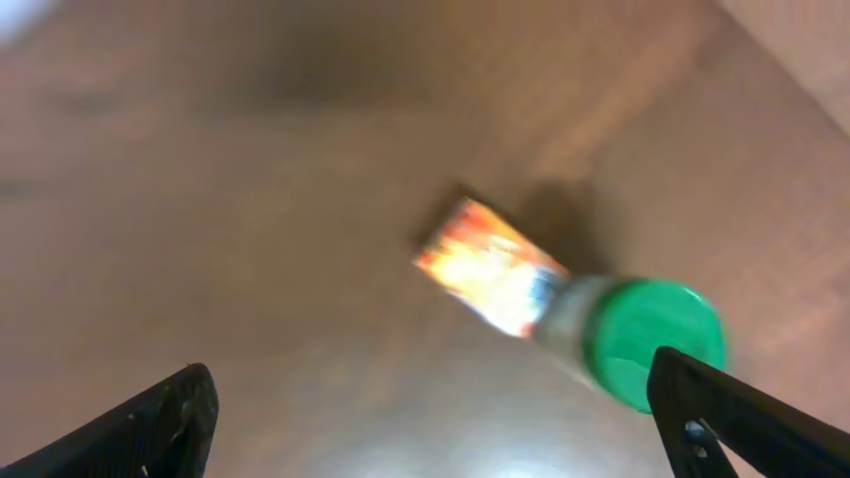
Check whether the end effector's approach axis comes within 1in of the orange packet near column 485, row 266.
No
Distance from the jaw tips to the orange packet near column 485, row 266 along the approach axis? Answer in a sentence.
The gripper's remaining advance to be level with the orange packet near column 485, row 266 is 15.8cm.
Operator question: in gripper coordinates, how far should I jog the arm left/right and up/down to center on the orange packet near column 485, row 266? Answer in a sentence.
Aligning the claw with the orange packet near column 485, row 266 in the gripper frame takes 3.8cm right and 5.3cm down.
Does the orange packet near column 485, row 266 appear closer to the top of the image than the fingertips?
Yes.
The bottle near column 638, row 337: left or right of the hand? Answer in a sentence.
From the hand's current position, the bottle near column 638, row 337 is to the right.
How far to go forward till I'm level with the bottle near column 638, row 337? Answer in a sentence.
The fingertips would come level with the bottle near column 638, row 337 after a forward move of 9.7cm.
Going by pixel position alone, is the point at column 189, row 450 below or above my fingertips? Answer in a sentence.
The point at column 189, row 450 appears below the fingertips in the picture.
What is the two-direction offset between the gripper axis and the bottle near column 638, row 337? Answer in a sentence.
The in-plane displacement from the gripper axis to the bottle near column 638, row 337 amounts to 10.4cm right and 5.9cm down.
